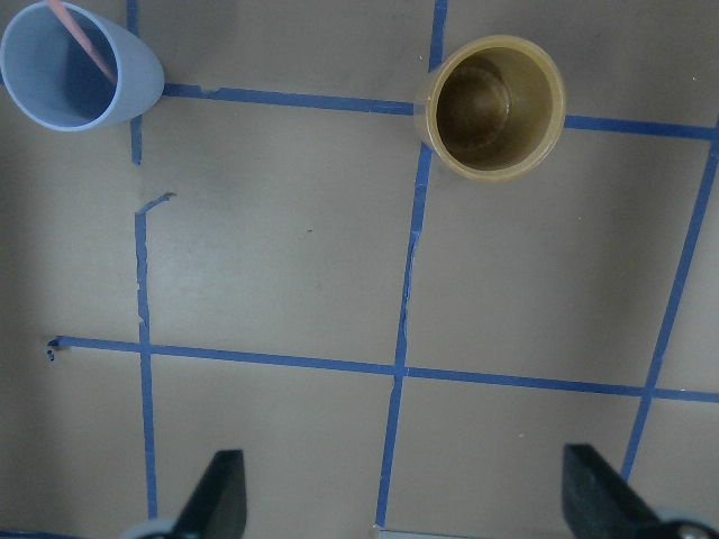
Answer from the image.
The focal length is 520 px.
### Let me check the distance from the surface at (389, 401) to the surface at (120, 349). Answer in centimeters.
26.0

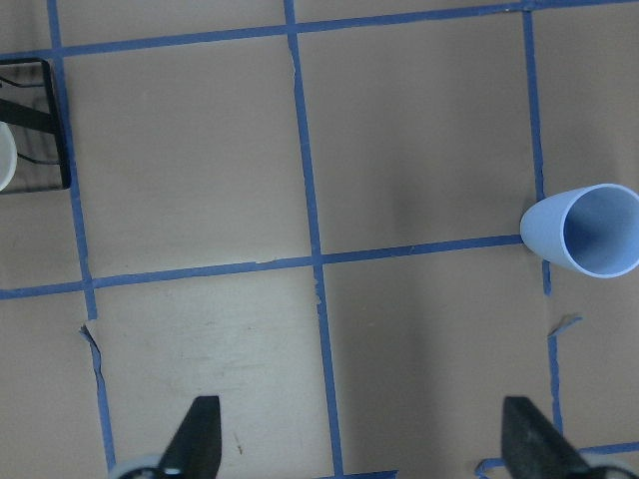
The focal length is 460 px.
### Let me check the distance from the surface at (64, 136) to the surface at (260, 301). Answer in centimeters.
26.1

